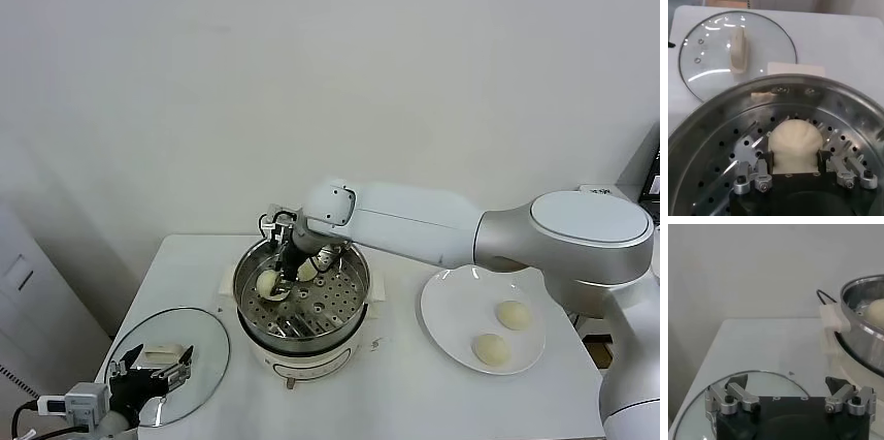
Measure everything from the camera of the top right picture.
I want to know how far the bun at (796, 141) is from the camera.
About 231 mm

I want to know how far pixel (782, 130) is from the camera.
About 239 mm

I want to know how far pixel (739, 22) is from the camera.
About 519 mm

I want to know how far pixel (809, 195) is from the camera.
About 133 mm

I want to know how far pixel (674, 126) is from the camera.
About 421 mm

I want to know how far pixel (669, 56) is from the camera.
About 484 mm

